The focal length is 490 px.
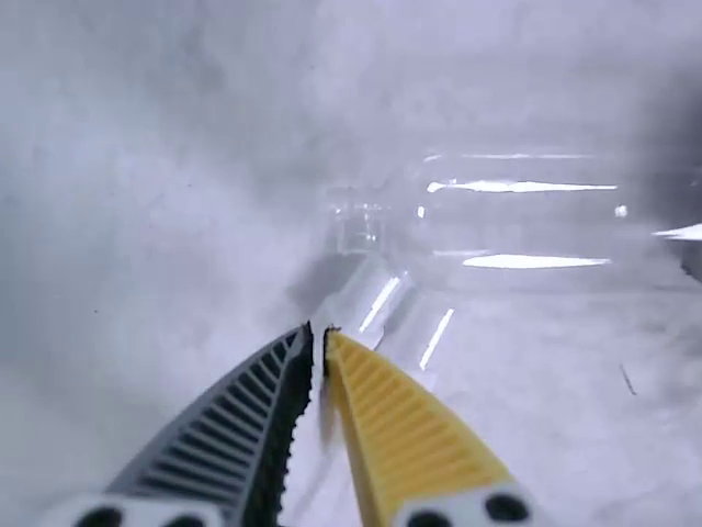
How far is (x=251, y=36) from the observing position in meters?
0.141

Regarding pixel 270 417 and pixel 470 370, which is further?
pixel 470 370

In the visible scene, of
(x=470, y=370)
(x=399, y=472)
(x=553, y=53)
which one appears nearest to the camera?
(x=399, y=472)

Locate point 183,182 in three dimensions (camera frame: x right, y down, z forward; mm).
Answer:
(-54, -26, 158)

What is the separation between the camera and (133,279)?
0.169 m

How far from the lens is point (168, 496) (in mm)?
78

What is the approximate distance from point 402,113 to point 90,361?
142 mm

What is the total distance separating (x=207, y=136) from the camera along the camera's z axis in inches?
6.01

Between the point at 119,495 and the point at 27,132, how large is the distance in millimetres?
126

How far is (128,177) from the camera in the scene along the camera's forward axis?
0.517 feet

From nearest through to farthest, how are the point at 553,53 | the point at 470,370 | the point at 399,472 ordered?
the point at 399,472, the point at 553,53, the point at 470,370

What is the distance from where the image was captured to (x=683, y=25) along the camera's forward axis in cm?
13.9

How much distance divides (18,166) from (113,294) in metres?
0.050

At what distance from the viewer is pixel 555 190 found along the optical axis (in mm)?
157

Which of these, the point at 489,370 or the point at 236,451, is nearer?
the point at 236,451

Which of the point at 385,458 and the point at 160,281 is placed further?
the point at 160,281

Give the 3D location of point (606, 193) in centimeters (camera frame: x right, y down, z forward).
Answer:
(8.0, -2.3, 15.7)

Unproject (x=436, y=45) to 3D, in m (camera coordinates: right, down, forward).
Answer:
(0.024, -0.062, 0.141)

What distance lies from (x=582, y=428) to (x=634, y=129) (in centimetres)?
11.7

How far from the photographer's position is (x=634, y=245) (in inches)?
6.48

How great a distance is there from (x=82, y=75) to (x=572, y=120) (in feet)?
0.477

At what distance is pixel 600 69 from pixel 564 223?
47 millimetres

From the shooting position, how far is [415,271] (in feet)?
0.555
